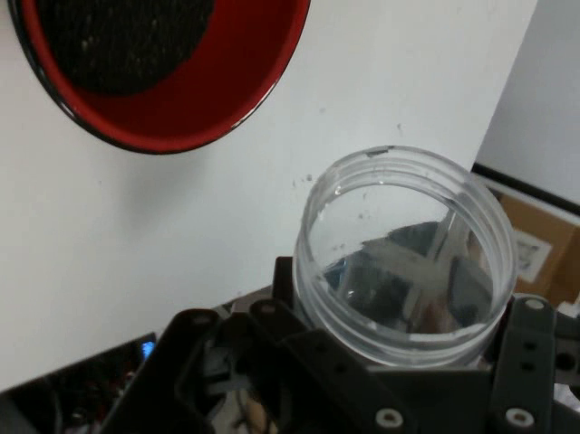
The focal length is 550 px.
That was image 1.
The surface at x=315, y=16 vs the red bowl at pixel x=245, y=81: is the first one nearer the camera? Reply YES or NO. NO
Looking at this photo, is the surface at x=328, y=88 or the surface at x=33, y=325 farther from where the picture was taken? surface at x=328, y=88
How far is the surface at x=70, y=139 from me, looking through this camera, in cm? 28.2
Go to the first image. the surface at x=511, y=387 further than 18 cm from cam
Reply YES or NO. NO
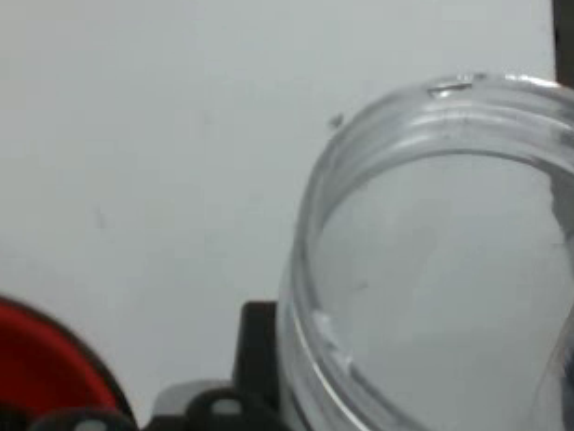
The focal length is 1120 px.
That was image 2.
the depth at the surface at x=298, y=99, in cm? 52.5
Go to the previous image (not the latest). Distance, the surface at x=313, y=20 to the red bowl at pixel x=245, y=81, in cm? 12.6
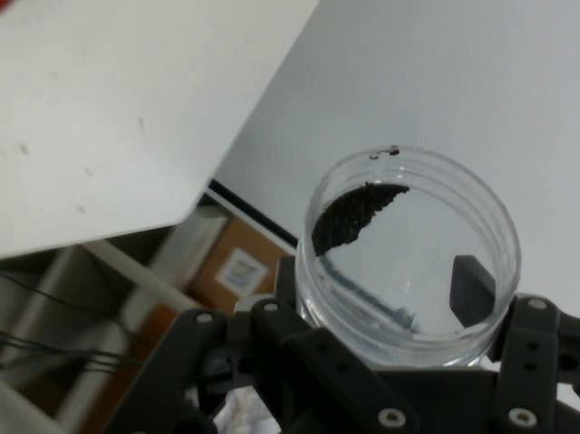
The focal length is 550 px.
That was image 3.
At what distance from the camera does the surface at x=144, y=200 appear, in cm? 64.0
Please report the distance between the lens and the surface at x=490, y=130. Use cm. 96.1
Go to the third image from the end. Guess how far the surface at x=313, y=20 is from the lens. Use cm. 38.7
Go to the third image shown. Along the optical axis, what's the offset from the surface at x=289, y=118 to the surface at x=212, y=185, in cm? -15.3
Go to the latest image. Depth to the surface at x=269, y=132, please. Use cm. 109.3
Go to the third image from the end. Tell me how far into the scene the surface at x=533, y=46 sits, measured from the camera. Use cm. 98.7
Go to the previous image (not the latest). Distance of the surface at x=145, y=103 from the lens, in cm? 51.7
